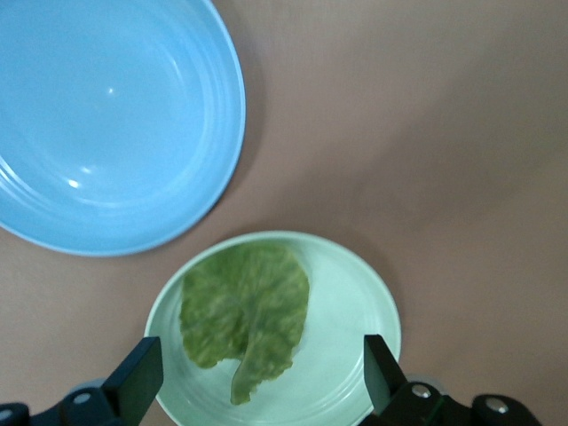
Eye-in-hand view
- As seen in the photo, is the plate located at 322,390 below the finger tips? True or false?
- True.
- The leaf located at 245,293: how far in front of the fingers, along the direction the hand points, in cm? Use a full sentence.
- The gripper's remaining advance to be level with the leaf located at 245,293 is 10.1 centimeters.
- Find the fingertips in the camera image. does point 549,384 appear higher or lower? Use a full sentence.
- Point 549,384 is lower in the camera image.
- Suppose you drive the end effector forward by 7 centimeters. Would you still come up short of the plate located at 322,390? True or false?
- True.
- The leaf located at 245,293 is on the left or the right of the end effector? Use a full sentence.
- To reach the leaf located at 245,293, the hand has to go left.
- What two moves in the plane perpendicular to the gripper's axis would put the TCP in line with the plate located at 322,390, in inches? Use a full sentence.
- In the gripper's frame, pointing the fingers straight at the plate located at 322,390 calls for a shift of 1.7 inches right and 4.3 inches down.
